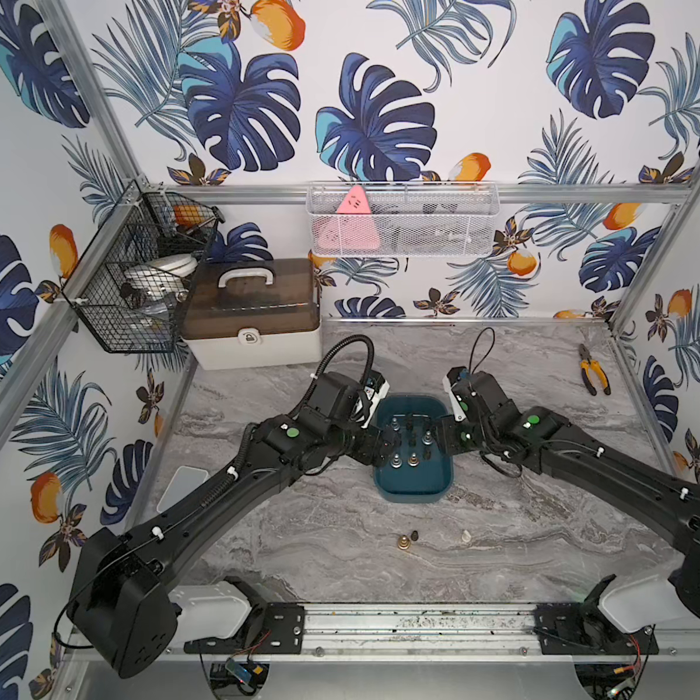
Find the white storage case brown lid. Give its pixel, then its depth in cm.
(248, 312), 104.1 cm
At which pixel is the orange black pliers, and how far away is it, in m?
(588, 366), 1.134 m
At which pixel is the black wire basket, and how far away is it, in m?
(129, 286), 0.853 m
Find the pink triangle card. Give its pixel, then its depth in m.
(351, 227), 0.889 m
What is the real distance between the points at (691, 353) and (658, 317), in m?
0.15
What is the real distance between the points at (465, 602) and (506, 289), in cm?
78.7
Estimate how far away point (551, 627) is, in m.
0.76
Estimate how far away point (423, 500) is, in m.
0.92
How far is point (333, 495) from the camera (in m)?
0.92
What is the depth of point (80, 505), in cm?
78.7
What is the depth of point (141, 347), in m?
0.80
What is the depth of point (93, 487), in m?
0.82
